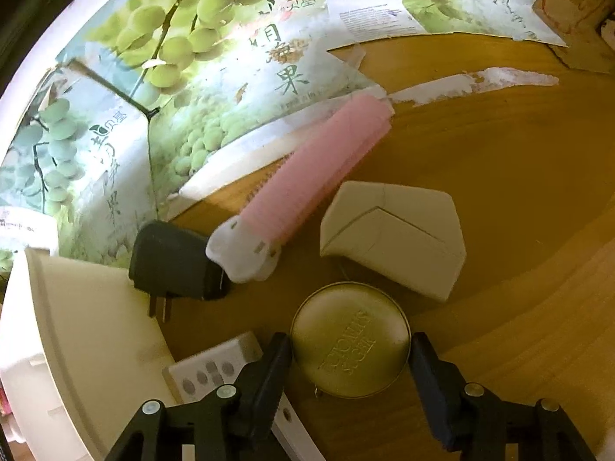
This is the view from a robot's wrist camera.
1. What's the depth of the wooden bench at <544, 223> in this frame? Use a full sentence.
The distance between the lens and the wooden bench at <544, 223> is 12.2 centimetres.
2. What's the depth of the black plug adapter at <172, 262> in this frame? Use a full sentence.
The distance between the lens and the black plug adapter at <172, 262> is 10.7 centimetres.
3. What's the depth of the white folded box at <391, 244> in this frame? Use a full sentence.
The distance between the lens and the white folded box at <391, 244> is 10.2 centimetres.
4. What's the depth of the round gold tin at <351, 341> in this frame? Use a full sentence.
The distance between the lens and the round gold tin at <351, 341> is 10.8 centimetres.
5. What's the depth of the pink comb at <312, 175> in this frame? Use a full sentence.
The distance between the lens and the pink comb at <312, 175> is 10.6 centimetres.
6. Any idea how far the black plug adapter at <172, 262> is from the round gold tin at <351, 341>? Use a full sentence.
From the black plug adapter at <172, 262> to the round gold tin at <351, 341> it is 9.0 centimetres.
